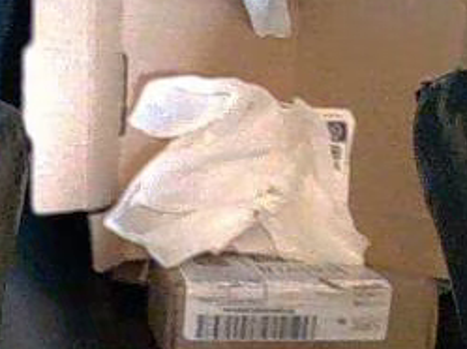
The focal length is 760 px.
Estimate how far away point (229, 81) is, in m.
0.363
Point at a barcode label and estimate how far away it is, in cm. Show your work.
Location: (214, 327)
Endpoints: (195, 327), (316, 327)
Span in pixels = 316 - 195 = 121 px
True span ≈ 5.5 cm
Depth = focal length * true span / span in pixels = 760 * 5.5 / 121 = 34.5 cm
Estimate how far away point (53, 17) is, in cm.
32.2
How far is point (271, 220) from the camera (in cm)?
36.6
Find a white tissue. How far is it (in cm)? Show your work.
Location: (248, 181)
Endpoints: (234, 79), (236, 246)
Span in pixels = sqrt((236 - 234)^2 + (246 - 79)^2) = 167 px
True span ≈ 8.0 cm
Depth = focal length * true span / span in pixels = 760 * 8.0 / 167 = 36.4 cm
